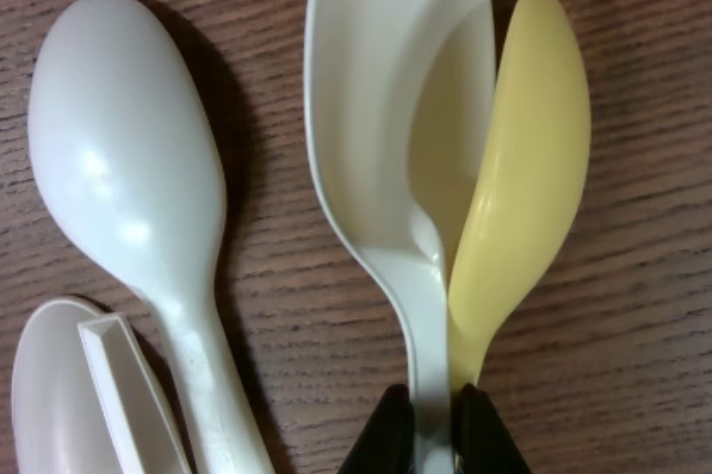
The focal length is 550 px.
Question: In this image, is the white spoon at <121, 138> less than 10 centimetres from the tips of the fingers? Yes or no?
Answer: yes

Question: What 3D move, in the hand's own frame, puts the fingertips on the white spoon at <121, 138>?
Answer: 5.2 centimetres to the left, 4.4 centimetres up and 1.6 centimetres forward

